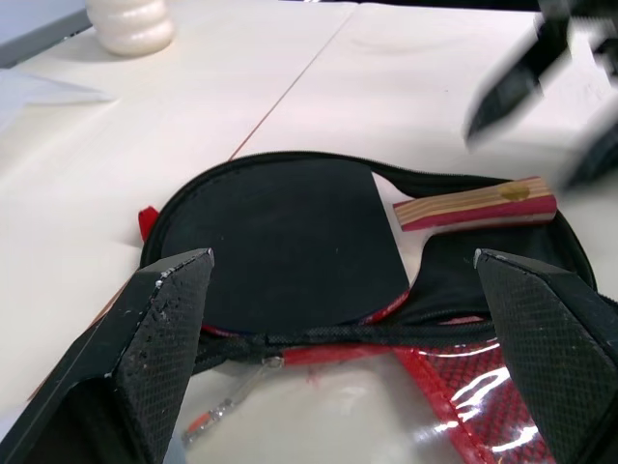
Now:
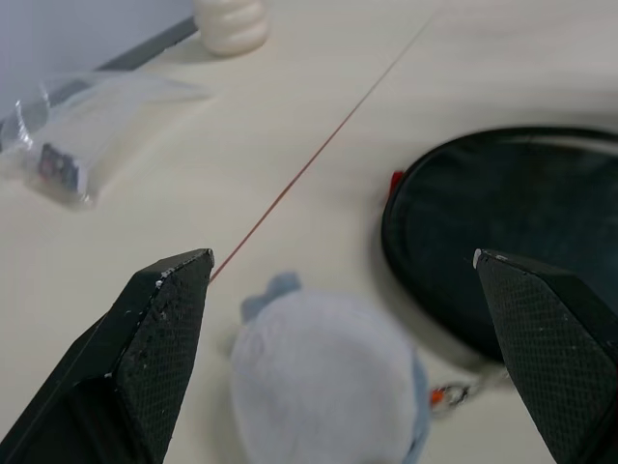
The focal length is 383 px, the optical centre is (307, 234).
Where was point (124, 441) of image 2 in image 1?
on the gripper
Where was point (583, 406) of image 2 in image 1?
on the gripper
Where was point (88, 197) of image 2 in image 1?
out of view
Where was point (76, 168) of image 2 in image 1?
out of view
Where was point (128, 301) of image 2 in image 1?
on the gripper
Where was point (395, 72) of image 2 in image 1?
[303, 82]
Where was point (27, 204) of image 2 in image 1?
out of view
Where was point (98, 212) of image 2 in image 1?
out of view
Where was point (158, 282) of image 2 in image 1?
on the gripper
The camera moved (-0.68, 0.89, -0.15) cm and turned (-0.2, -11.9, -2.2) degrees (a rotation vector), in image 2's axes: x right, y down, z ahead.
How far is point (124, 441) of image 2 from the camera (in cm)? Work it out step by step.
In image 1: it moves with the camera, so can't triangulate
Depth ~ 6.0 cm
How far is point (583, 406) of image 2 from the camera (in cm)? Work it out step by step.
In image 1: it moves with the camera, so can't triangulate
Depth ~ 6.2 cm
